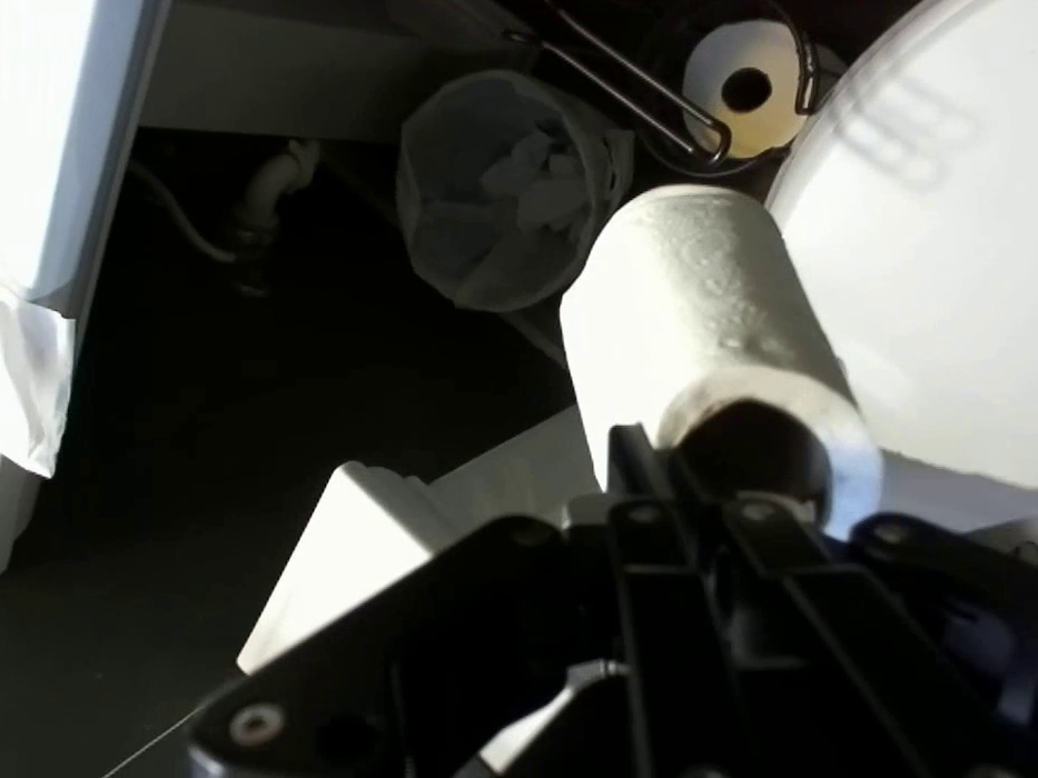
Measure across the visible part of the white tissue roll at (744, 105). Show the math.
Physical size ~ 12.8 cm
Endpoints: (731, 23), (753, 156)
Size in the image = sqrt((753 - 731)**2 + (156 - 23)**2) = 135 px
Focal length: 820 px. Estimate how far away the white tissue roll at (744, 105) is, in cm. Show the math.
Distance = focal length * physical size / size in the image = 820 * 12.8 / 135 = 77.7 cm
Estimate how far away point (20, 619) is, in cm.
55.6
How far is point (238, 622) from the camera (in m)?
0.64
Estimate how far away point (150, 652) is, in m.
0.58
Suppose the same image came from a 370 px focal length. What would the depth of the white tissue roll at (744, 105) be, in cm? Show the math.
Distance = focal length * physical size / size in the image = 370 * 12.8 / 135 = 35.1 cm
